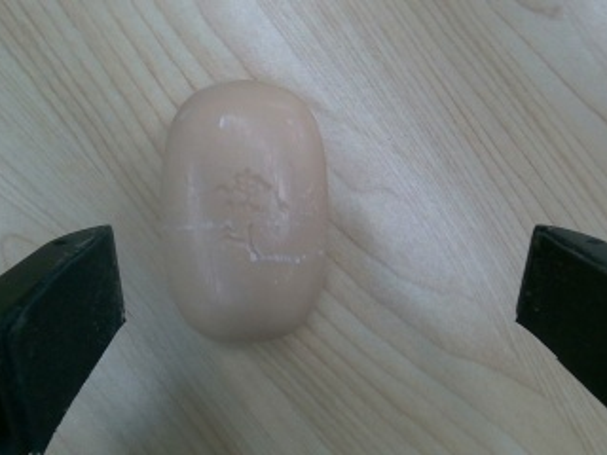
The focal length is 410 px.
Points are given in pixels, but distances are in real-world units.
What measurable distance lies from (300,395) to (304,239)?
0.229 ft

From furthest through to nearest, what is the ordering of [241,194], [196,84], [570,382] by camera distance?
1. [570,382]
2. [196,84]
3. [241,194]

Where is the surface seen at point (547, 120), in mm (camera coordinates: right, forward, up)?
(96, 163, 42)

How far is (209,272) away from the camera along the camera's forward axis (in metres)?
0.135

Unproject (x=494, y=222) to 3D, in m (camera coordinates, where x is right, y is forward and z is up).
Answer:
(0.076, 0.165, 0.002)

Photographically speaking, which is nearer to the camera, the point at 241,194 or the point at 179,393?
the point at 241,194

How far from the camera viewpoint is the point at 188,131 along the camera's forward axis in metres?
0.132

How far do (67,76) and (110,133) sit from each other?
2.6 cm

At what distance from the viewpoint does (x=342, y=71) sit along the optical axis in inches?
6.15

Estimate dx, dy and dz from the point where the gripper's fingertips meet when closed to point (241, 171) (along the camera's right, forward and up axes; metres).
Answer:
(-0.027, 0.020, 0.024)

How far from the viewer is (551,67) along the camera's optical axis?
0.162 meters

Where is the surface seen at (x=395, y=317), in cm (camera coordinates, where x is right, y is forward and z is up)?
(3.7, 16.6, -3.6)

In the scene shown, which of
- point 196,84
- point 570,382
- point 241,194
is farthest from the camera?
point 570,382

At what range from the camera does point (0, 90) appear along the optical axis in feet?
0.487

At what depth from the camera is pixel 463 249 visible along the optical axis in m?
0.165

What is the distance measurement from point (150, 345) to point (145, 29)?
0.393 feet

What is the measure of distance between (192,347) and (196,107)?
0.091 meters

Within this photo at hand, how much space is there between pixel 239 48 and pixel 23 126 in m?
0.085

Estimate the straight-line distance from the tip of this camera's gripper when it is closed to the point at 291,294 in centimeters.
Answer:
3.3

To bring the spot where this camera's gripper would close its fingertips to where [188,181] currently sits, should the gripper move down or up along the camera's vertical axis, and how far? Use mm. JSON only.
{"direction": "up", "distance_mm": 21}

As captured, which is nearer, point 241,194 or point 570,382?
point 241,194

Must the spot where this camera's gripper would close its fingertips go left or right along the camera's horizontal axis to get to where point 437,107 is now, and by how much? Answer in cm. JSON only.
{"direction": "right", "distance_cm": 4.5}

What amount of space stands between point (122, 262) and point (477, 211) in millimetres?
140

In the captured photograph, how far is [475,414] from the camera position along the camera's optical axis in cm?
17.1

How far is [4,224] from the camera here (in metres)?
0.152

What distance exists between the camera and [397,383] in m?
0.168
